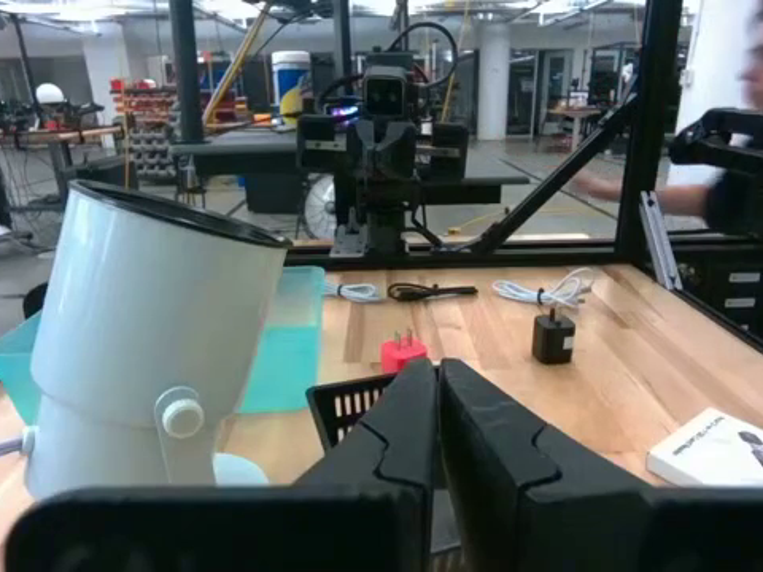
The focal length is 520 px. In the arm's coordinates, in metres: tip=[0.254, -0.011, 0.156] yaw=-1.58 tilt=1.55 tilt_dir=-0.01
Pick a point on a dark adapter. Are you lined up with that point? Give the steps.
Dark adapter: pixel (552, 326)
Spot straight below the gripper: below the picture
Offset right in the picture ≈ 0.142 m
Offset up in the picture ≈ 0.349 m
Picture right, in the arm's axes = (cos(yaw), sin(yaw)) = (cos(-1.58), sin(-1.58)) = (-0.009, -1.000)
Picture up, in the arm's axes = (-sin(yaw), cos(yaw)) = (1.000, -0.009)
Move = offset right * picture right + offset up * picture up = 0.142 * (-0.009, -1.000) + 0.349 * (1.000, -0.009) = (0.348, -0.145) m
Target = tip + move = (0.254, -0.011) + (0.348, -0.145) = (0.602, -0.156) m
Distance to move = sqrt(0.348^2 + (-0.145)^2) = 0.377 m
Lined up (within 0.02 m)? 0.377 >= 0.02, so no
